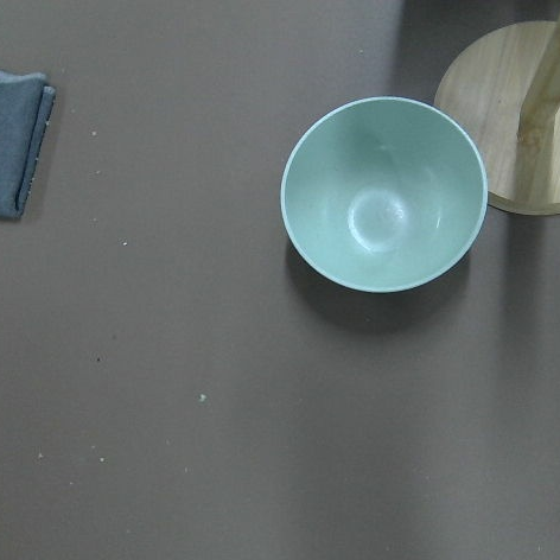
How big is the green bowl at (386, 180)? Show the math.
Actual span ≈ 13.4 cm
Edge pixels: (281, 194), (487, 194)
Apparent span = 487 - 281 = 206 px
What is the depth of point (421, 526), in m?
0.371
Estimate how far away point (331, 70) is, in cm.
44.3
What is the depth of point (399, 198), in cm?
40.6
